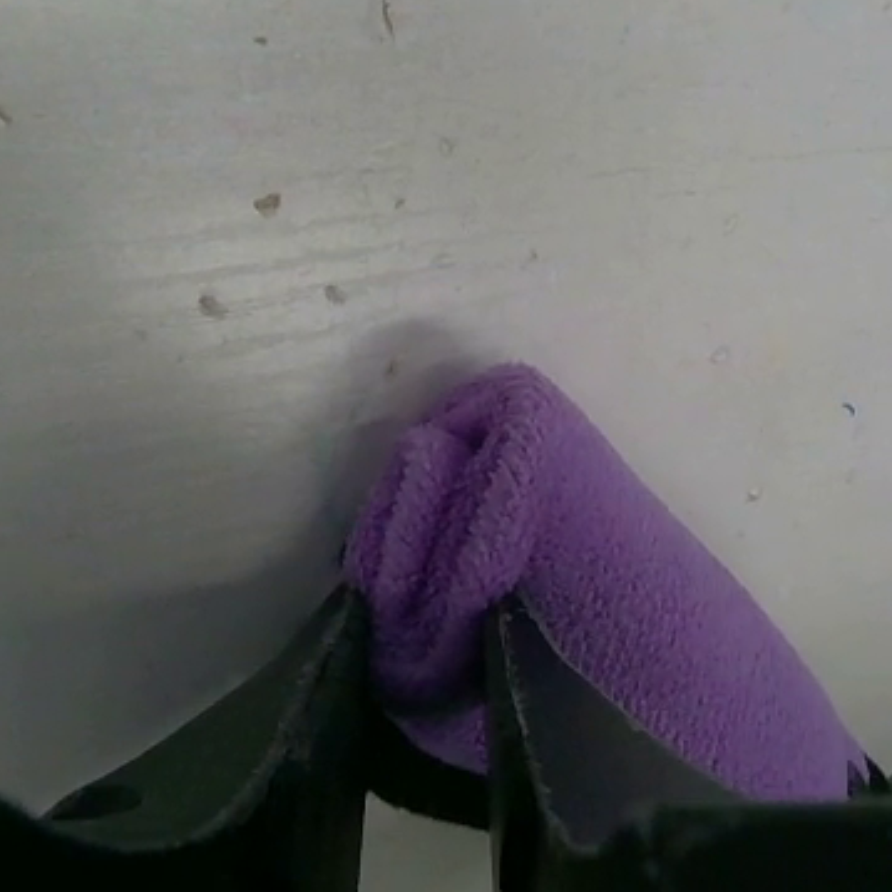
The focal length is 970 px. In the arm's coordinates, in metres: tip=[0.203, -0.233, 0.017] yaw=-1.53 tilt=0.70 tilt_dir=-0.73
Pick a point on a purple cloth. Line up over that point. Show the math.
Purple cloth: at (505, 495)
Spot straight below the gripper: (394, 556)
Offset right in the image: about 0.004 m
Offset up in the image: about 0.021 m
Image right, in the arm's axes = (cos(yaw), sin(yaw)) = (cos(-1.53), sin(-1.53)) = (0.041, -0.999)
Image up, in the arm's axes = (-sin(yaw), cos(yaw)) = (0.999, 0.041)
Move = offset right * image right + offset up * image up = 0.004 * (0.041, -0.999) + 0.021 * (0.999, 0.041) = (0.021, -0.003) m
Goal = tip + move = (0.203, -0.233) + (0.021, -0.003) = (0.224, -0.236) m
Length of the move = sqrt(0.021^2 + (-0.003)^2) = 0.021 m
Lined up already (within 0.02 m)? 0.021 >= 0.02, so no
